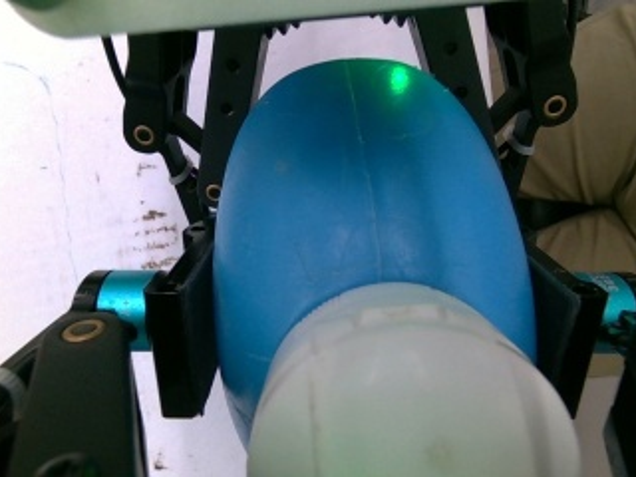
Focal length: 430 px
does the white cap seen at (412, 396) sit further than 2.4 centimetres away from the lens Yes.
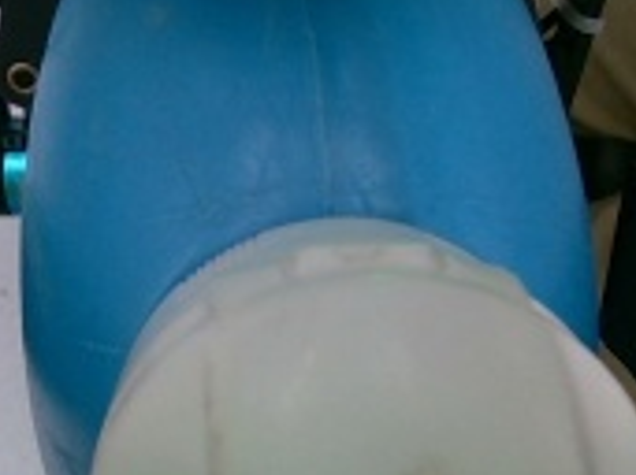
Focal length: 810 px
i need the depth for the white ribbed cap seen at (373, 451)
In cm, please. 5.3
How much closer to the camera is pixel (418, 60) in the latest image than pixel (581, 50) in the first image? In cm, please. 32.7
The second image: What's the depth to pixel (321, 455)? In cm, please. 5.3
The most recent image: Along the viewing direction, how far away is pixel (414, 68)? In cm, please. 7.9
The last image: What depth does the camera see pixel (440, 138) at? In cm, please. 7.8
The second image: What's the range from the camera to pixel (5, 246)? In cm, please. 29.0
